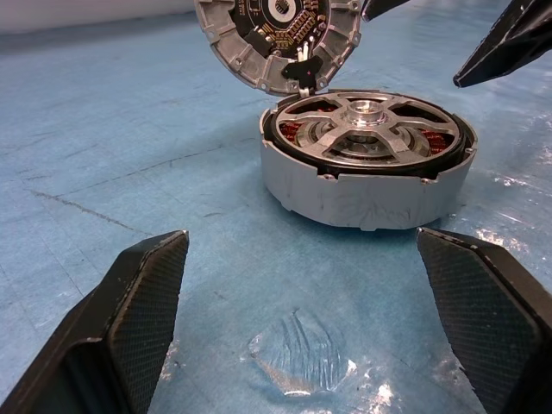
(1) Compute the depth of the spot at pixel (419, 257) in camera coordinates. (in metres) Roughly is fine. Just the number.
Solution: 0.13
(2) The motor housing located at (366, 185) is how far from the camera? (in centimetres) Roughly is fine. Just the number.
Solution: 12
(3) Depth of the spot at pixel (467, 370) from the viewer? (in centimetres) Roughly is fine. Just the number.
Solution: 8
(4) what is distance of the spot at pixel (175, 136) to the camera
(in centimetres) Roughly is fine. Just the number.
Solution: 21
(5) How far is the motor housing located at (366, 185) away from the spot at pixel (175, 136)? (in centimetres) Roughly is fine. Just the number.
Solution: 14
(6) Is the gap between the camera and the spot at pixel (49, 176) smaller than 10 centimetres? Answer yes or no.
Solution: No.
